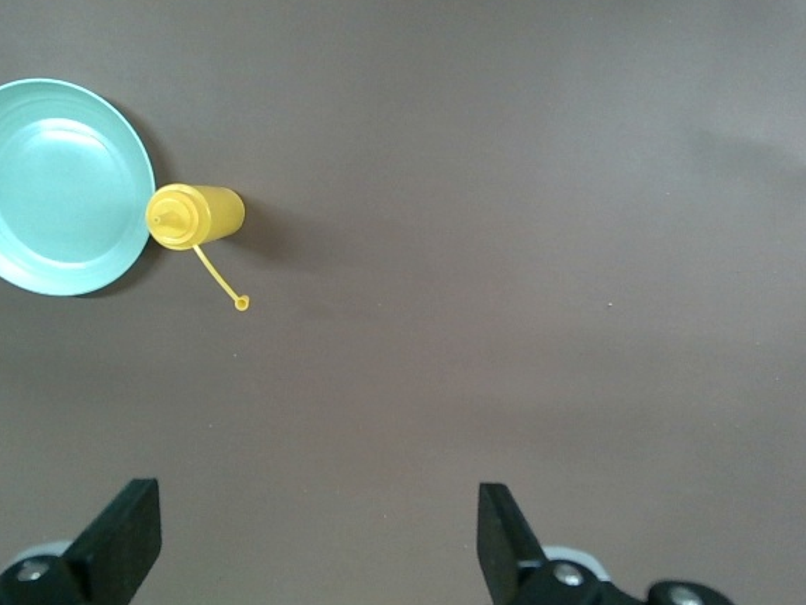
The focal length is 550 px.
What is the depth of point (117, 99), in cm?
51.1
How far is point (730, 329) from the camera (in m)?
0.545
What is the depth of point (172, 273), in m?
0.542
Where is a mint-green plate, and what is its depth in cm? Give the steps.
Location: (48, 170)
Endpoints: (49, 79), (49, 293)
Size in pixels = 293 - 79 = 214 px
Real size ≈ 19.8 cm
Depth = focal length * real size / size in pixels = 550 * 19.8 / 214 = 50.9 cm
